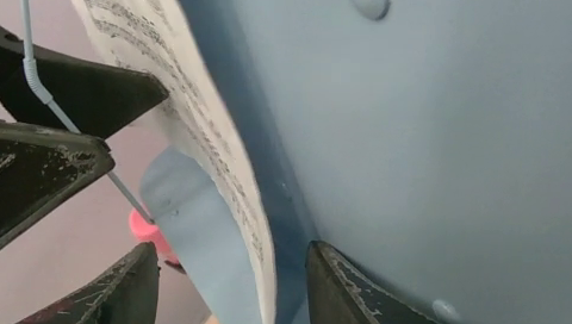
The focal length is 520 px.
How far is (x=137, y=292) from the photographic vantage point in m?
0.11

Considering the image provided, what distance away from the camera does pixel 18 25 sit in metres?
0.61

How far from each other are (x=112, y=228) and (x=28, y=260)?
0.411ft

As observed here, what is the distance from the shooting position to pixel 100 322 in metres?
0.09

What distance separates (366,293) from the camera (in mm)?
104

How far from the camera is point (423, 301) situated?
0.340 ft

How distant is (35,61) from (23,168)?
71mm

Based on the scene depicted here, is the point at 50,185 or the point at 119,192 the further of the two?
the point at 119,192

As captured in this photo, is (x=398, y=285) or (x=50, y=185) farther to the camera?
(x=50, y=185)

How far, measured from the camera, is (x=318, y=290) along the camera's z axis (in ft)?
0.42

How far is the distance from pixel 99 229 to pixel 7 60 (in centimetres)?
54.7

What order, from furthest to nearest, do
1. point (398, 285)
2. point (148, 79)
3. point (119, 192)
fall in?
point (119, 192) > point (148, 79) > point (398, 285)

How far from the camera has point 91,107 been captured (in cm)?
23.4

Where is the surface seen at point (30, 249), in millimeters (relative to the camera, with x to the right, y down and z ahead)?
(-349, 119, 672)

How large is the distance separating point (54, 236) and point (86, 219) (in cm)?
5.0

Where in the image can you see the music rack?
(515, 130)

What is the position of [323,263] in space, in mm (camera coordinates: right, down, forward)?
(9, 25, 125)

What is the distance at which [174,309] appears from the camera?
84.3cm
